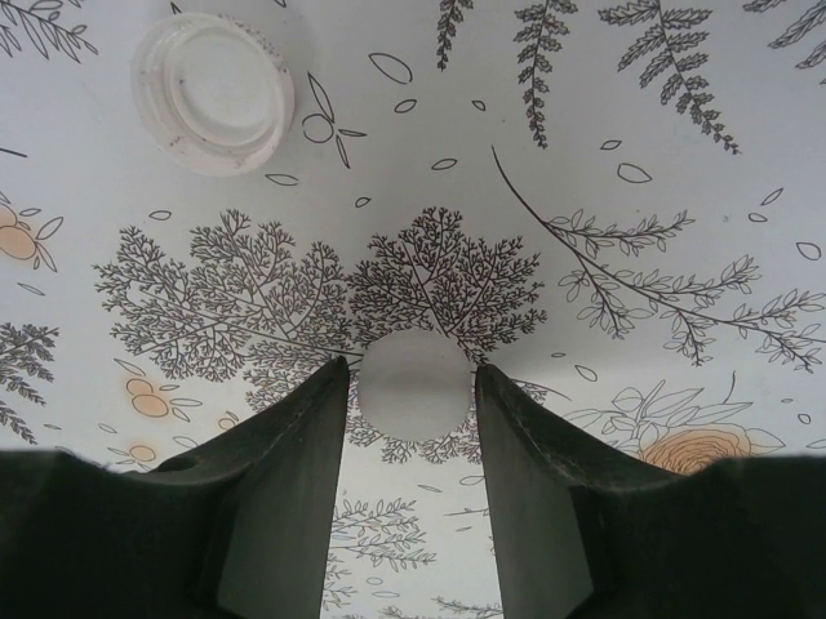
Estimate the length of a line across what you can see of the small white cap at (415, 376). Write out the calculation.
Physical span ≈ 3.3 cm
Edge pixels: (411, 443), (419, 329)
Span in the image = sqrt((419 - 411)^2 + (443 - 329)^2) = 114 px
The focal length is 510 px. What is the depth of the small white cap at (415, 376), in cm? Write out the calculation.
Depth = focal length * physical span / span in the image = 510 * 3.3 / 114 = 14.8 cm
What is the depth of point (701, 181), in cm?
11.7
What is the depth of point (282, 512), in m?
0.08
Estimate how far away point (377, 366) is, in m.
0.14
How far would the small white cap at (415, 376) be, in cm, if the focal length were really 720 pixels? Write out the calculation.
Depth = focal length * physical span / span in the image = 720 * 3.3 / 114 = 20.8 cm
